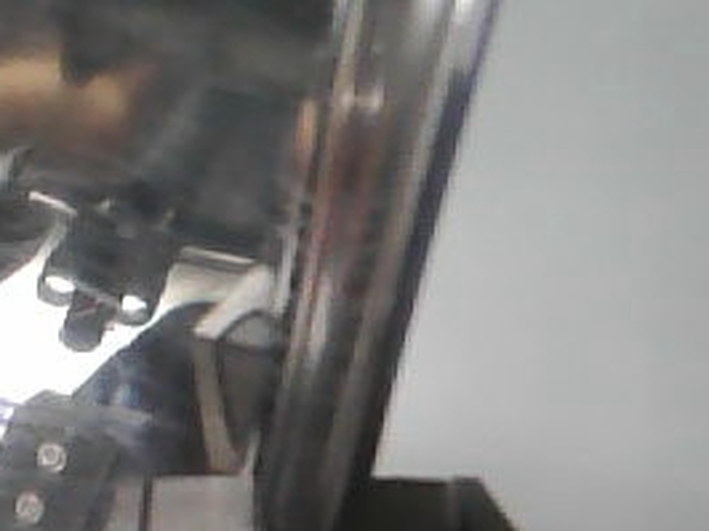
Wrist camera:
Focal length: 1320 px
**Question:** The spot at pixel (x=419, y=468) is how far from the camera? No need to be exact.
**Answer:** approximately 1.23m

**Question:** What's the distance from my viewpoint to the spot at pixel (x=705, y=180)? No need to be exact.
**Answer:** approximately 1.05m

**Question:** I'm checking: the spot at pixel (x=43, y=324) further than 0.4m from the camera?
**Answer:** no

**Question:** What distance separates the spot at pixel (x=9, y=454) from the camera? No need to be exact.
**Answer:** approximately 0.17m

**Question:** Compute the depth of the spot at pixel (x=483, y=372) in camera coordinates. No need to be exact.
**Answer:** approximately 1.04m

